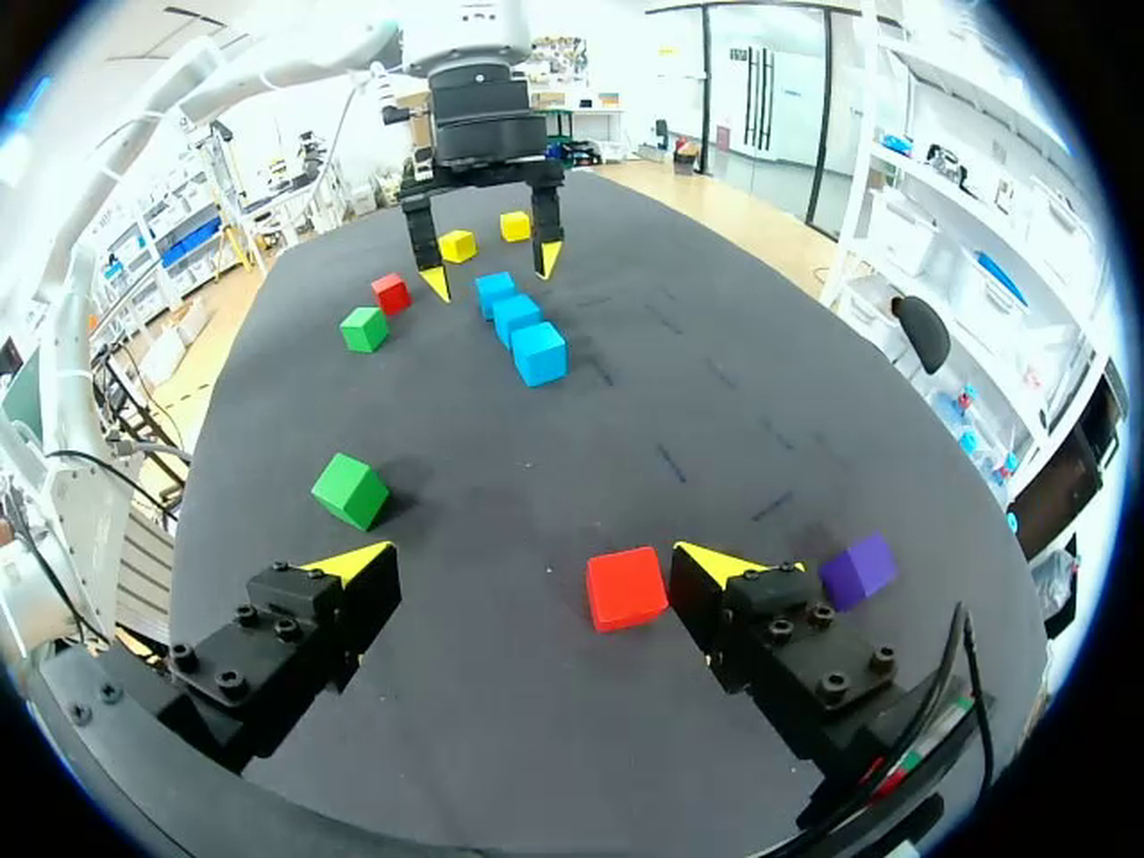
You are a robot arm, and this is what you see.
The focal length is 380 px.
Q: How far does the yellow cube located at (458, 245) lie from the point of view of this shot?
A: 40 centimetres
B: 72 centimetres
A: A
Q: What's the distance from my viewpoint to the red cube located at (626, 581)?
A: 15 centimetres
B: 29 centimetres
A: A
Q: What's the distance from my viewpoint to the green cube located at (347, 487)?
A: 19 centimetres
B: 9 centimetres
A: A
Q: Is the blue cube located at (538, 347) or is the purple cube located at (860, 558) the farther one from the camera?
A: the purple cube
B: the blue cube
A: B
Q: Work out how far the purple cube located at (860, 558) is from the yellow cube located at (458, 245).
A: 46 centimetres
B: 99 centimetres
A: A
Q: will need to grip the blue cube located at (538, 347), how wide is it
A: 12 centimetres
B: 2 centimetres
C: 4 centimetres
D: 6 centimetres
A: C
